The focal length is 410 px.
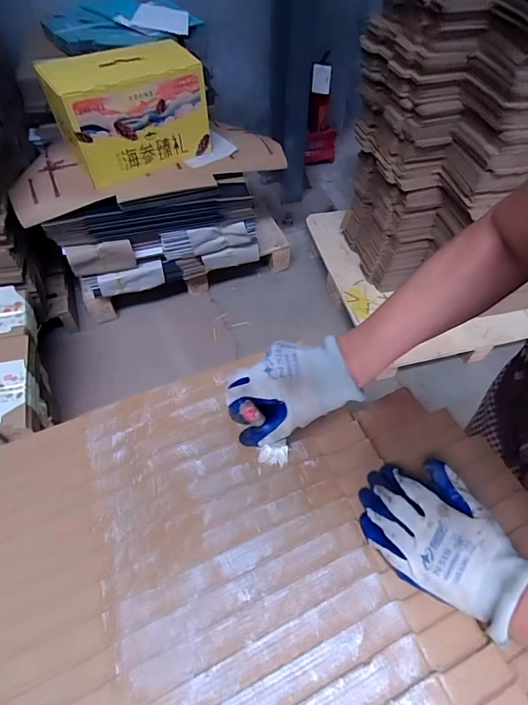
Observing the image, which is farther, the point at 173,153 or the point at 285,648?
the point at 173,153

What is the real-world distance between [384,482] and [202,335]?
47.59 inches

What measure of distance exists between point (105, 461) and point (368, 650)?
1.115ft

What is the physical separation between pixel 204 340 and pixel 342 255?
662mm

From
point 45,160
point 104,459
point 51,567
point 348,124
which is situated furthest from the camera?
point 348,124

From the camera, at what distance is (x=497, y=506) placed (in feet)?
1.48

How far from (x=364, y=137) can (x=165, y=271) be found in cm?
83.3

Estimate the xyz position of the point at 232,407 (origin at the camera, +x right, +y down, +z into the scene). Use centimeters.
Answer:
(-2.7, 4.9, 38.6)

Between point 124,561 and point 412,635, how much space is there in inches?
11.13

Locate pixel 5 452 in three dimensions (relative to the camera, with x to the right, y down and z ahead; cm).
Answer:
(-31.3, 11.9, 53.9)

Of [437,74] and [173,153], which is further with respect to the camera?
[173,153]

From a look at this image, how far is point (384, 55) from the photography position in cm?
111.5

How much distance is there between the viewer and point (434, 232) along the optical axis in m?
1.33

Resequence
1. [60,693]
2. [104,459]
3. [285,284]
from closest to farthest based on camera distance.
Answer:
[60,693]
[104,459]
[285,284]

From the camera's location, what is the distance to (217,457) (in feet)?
1.62

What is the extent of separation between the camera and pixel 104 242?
4.163 feet

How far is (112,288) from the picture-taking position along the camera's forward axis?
1.41 m

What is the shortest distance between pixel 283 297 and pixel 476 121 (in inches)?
35.47

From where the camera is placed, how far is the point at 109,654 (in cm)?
38.6

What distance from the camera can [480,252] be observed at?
0.35 meters

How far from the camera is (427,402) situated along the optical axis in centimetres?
142.7

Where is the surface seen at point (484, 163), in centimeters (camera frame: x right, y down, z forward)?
(59.6, -51.2, 101.5)
